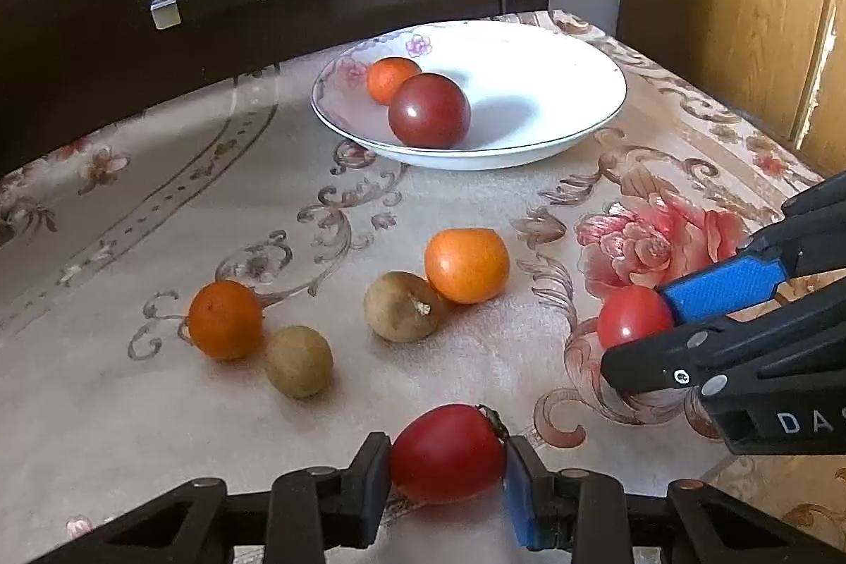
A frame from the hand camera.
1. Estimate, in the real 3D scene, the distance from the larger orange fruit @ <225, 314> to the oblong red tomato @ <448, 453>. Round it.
10 cm
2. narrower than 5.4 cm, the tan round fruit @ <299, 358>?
Yes
